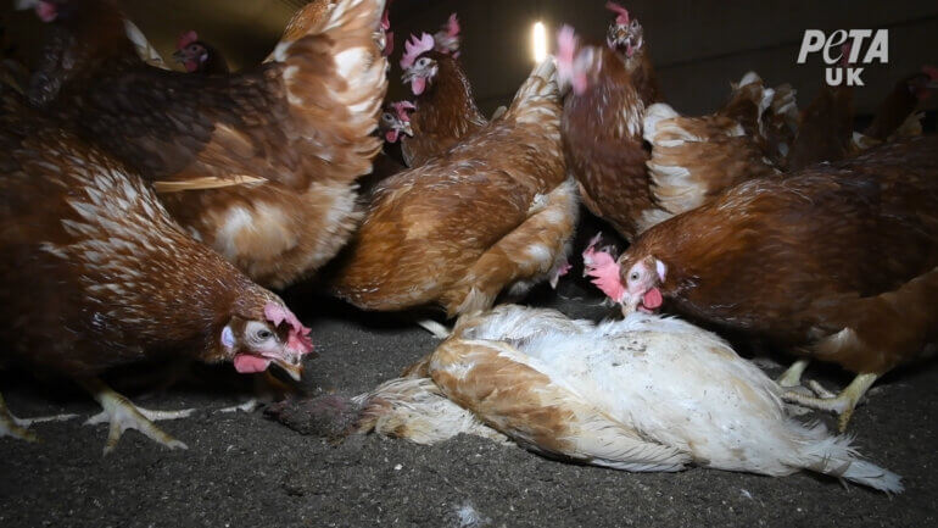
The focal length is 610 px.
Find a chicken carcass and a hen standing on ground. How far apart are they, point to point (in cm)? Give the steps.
Chicken carcass: pixel (606, 398), depth ≈ 37.8 cm
Hen standing on ground: pixel (469, 216), depth ≈ 57.8 cm
Offset across the image ≈ 15.3 cm
Depth offset = 57.8 − 37.8 = 20.0 cm
Distance = √(offset across the image² + depth offset²) = √(15.3² + 20.0²) = 25.2 cm
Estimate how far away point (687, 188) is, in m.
0.588
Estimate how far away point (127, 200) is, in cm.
41.2
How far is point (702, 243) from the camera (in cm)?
46.3
